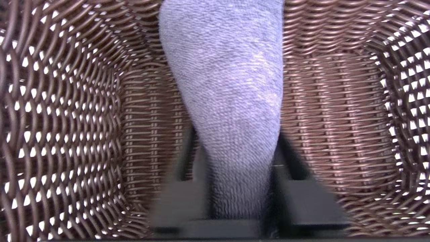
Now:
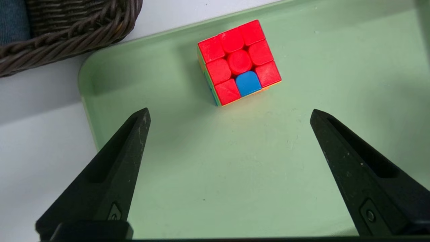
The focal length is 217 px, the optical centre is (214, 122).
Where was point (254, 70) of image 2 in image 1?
out of view
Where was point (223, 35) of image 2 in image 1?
out of view
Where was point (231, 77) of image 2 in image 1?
out of view
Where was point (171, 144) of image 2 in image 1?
out of view
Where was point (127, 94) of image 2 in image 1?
out of view
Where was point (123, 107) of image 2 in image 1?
out of view
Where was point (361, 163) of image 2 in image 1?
on the gripper
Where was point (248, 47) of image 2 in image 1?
out of view
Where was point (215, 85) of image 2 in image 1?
out of view
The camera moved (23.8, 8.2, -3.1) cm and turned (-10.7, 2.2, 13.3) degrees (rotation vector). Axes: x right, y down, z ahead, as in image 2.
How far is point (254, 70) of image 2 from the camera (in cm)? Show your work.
Match in image 1: out of view, so can't triangulate
Depth by eye ≈ 18.1 cm
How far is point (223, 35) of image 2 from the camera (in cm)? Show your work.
Match in image 1: out of view, so can't triangulate
Depth by eye ≈ 17.7 cm
